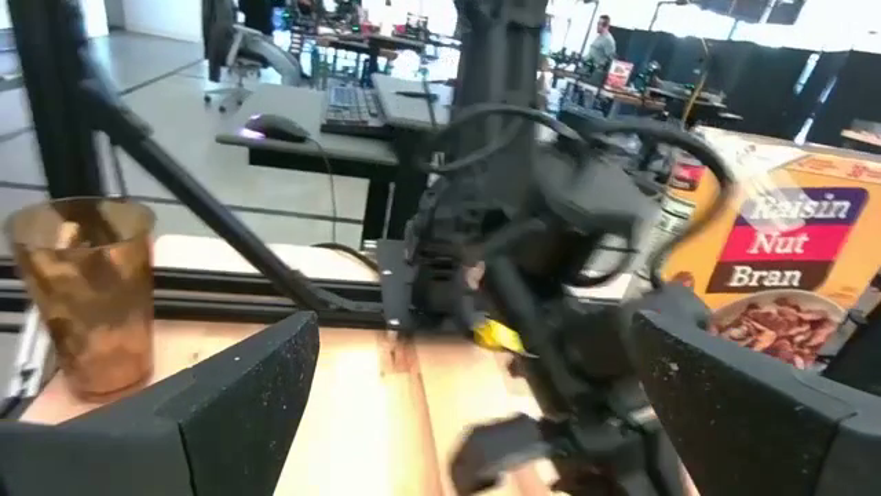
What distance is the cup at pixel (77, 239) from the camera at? 36.4 cm
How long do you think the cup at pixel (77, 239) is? 16.8 cm
